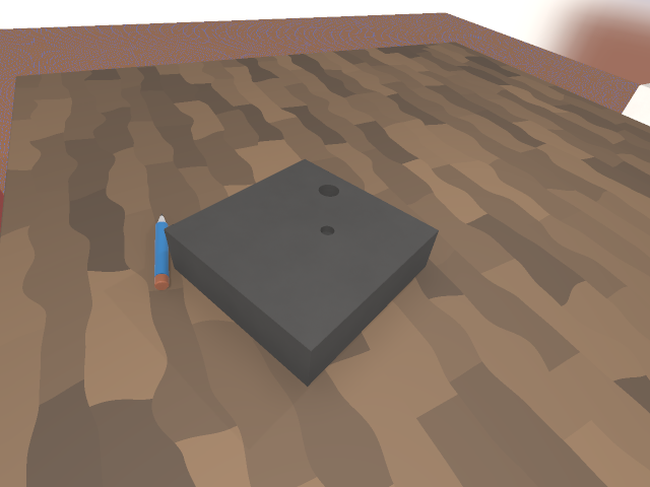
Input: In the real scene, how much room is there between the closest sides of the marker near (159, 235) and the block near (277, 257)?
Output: 0.004 m
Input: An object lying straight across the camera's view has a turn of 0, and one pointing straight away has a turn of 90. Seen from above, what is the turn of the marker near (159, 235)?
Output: 73 deg
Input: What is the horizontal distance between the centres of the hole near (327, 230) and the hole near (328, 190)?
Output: 0.073 m
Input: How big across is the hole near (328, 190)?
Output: 0.025 m
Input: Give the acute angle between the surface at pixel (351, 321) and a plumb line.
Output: 1 deg
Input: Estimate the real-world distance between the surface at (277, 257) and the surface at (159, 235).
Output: 0.159 m
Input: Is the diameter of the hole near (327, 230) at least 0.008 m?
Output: yes
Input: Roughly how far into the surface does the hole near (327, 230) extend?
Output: 0.008 m
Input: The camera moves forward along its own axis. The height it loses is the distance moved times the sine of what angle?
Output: 42 deg
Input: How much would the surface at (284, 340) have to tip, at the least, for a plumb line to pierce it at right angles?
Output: 90 deg
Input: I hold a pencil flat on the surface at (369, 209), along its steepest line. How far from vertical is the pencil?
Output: 90 deg
